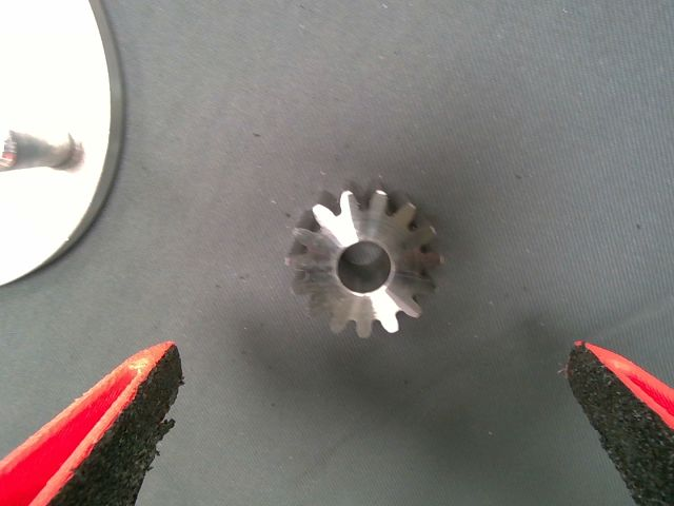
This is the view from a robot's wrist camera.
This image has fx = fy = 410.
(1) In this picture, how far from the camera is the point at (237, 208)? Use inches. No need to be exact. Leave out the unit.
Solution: 5
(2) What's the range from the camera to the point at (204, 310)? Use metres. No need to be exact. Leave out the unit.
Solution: 0.14
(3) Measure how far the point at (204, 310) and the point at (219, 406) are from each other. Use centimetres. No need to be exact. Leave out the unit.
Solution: 4
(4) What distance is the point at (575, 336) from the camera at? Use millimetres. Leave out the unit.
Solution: 139
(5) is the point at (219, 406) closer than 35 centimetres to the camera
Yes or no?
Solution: Yes.
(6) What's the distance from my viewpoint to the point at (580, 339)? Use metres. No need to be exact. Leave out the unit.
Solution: 0.14
